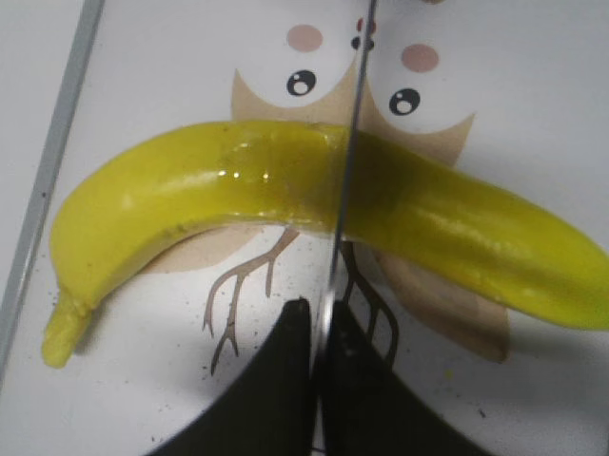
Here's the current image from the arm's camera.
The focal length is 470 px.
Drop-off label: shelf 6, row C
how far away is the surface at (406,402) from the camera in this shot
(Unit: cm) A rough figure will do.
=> 8
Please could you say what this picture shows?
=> The picture shows a yellow banana on a white surface with a cartoon animal print, with a thin blade-like strip in front of it.
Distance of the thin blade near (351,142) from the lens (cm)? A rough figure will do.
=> 13
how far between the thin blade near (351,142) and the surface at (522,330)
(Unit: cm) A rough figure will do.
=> 9
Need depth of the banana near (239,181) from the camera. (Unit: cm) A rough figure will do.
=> 13
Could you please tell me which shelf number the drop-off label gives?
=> The label gives shelf 6.
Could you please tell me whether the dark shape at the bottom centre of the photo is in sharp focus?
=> No, the dark shape at the bottom centre is blurry.
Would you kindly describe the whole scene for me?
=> A yellow banana lies across a white surface printed with a cartoon animal design in tan, brown and pink. A thin, blade-like strip runs up the middle of the view in front of the banana, with a blurry dark shape at its lower end. A grey strip runs along the left side.
